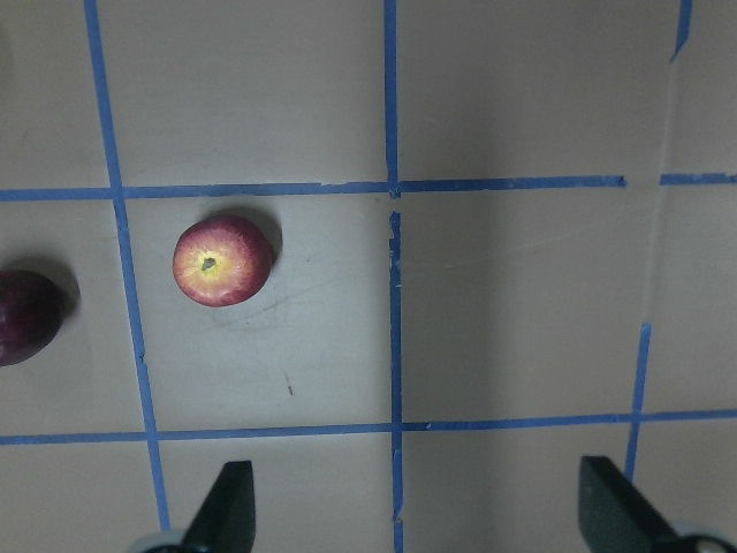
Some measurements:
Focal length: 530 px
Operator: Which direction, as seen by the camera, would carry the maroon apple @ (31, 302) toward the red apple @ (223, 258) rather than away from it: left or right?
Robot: right
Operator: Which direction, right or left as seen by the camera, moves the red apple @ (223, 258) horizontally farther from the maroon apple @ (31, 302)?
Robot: right
